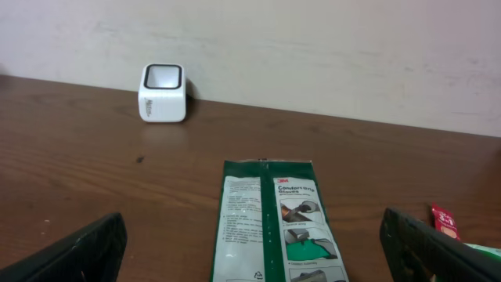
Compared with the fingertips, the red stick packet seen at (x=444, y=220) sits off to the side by 26 centimetres right.
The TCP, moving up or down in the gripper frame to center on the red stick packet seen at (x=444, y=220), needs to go 16 centimetres down.
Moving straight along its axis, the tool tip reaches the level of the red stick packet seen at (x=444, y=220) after 19 centimetres.
